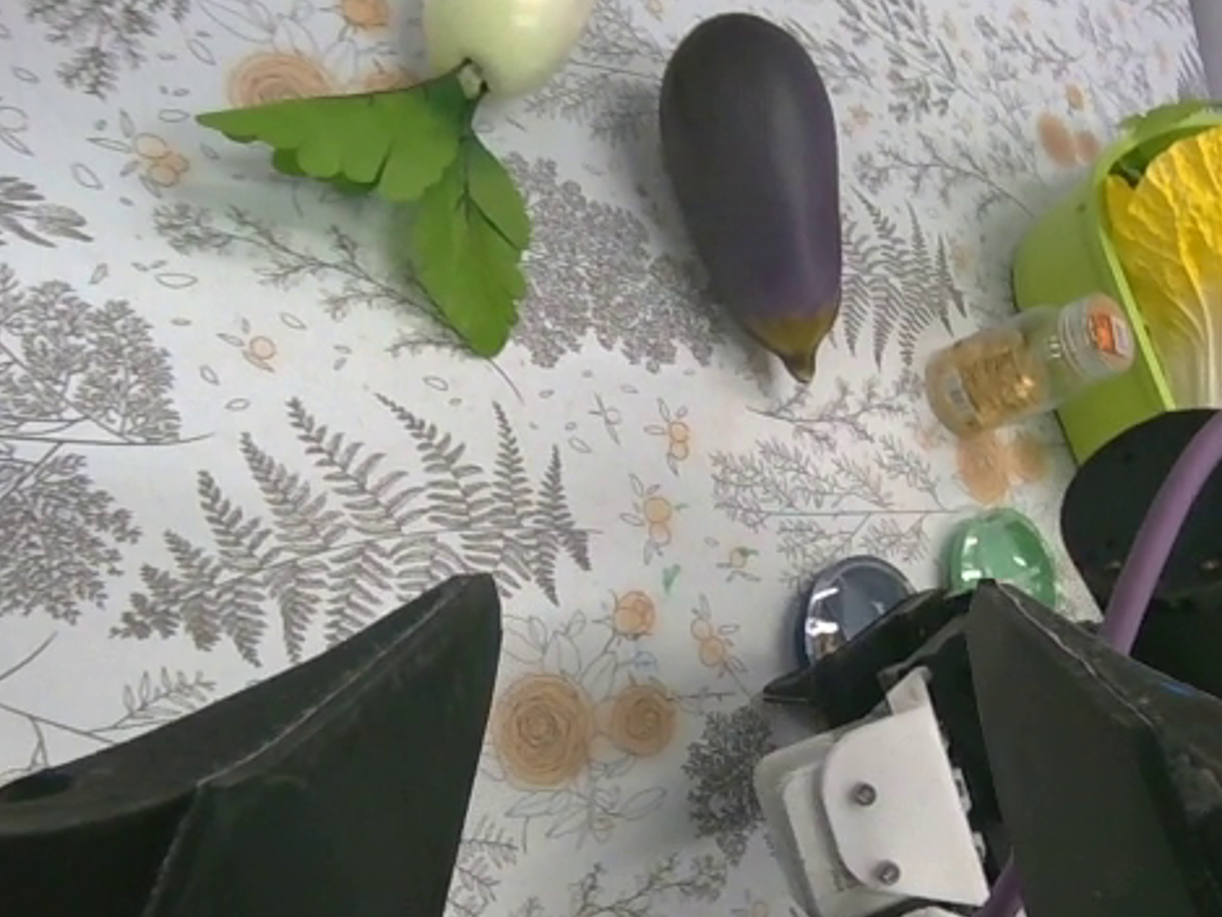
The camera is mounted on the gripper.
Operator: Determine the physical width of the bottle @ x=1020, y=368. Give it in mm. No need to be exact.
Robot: About 49 mm.
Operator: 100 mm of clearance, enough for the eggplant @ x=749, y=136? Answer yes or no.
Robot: Yes.
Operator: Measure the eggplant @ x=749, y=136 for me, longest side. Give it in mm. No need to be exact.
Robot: I make the eggplant @ x=749, y=136 about 131 mm.
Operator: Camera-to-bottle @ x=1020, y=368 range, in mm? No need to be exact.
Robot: It's 497 mm away.
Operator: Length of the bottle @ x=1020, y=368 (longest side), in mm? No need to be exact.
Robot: Approximately 105 mm.
